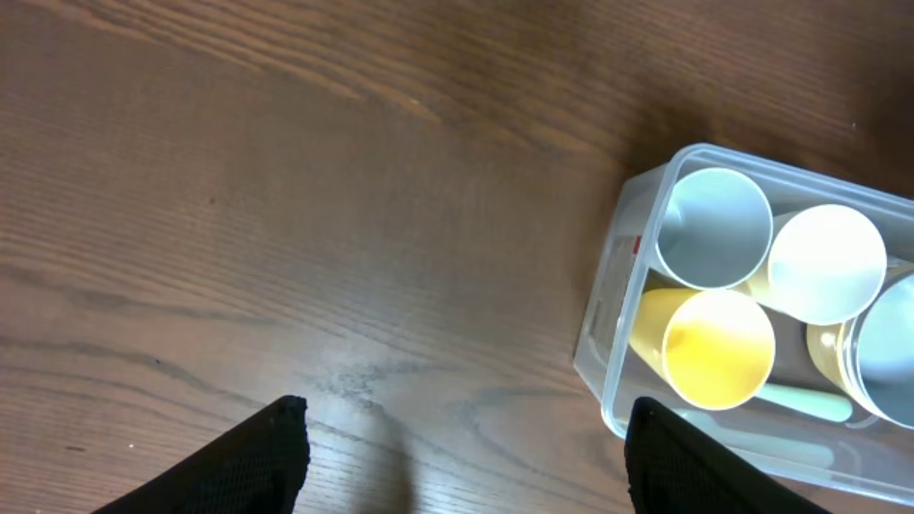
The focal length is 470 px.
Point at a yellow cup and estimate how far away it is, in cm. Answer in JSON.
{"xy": [703, 334], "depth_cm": 32.2}
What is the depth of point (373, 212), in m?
0.357
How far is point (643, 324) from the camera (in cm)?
32.0
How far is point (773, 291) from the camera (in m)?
0.292
